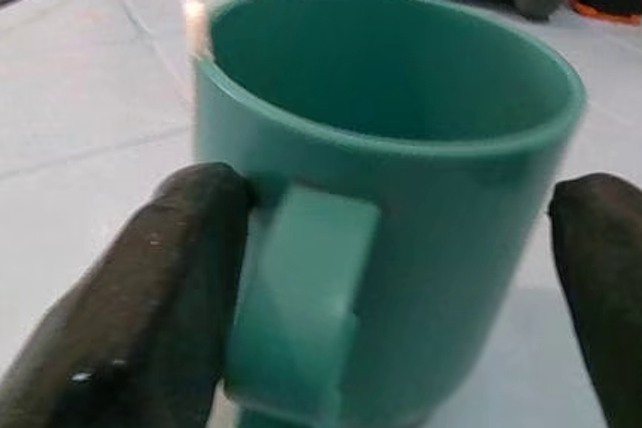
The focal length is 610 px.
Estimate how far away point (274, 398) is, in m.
0.08
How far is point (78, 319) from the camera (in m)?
0.06
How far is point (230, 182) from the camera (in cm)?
9.2
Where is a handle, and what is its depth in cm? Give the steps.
Position in the image: (295, 322)
Opposite edges: (231, 338), (345, 362)
Size in the image = √((345 - 231)² + (362 - 338)²) = 116 px
Real size ≈ 1.5 cm
Depth = focal length · real size / size in the image = 610 · 1.5 / 116 = 7.9 cm
